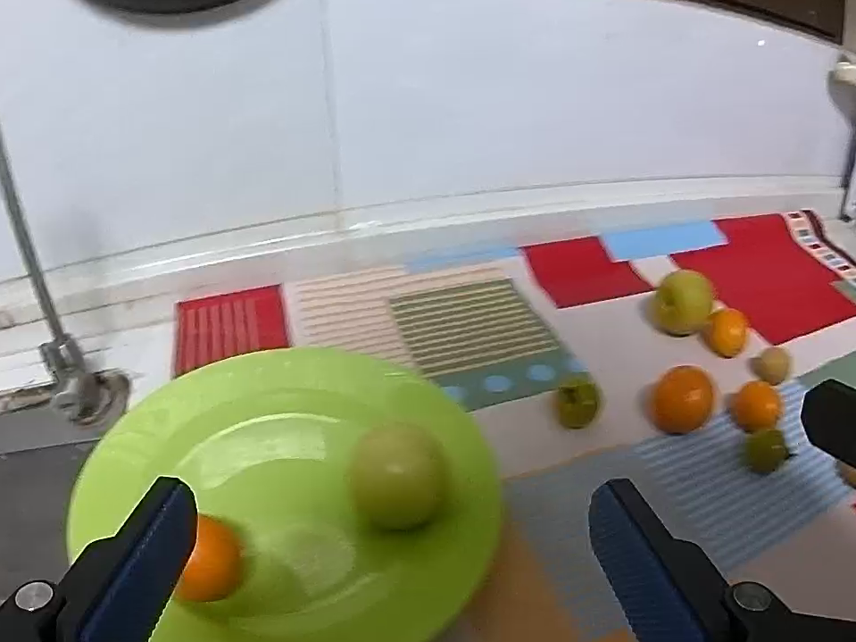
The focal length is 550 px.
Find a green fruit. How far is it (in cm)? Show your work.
Position in the image: (396, 463)
Opposite edges: (398, 423), (398, 530)
Size in pixels = 530 - 423 = 107 px
Physical size ~ 5.0 cm
Depth = focal length * physical size / size in pixels = 550 * 5.0 / 107 = 25.7 cm
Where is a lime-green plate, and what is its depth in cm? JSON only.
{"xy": [336, 596], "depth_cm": 22.6}
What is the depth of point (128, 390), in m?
0.369
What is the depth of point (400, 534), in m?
0.250
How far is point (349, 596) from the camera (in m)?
0.226
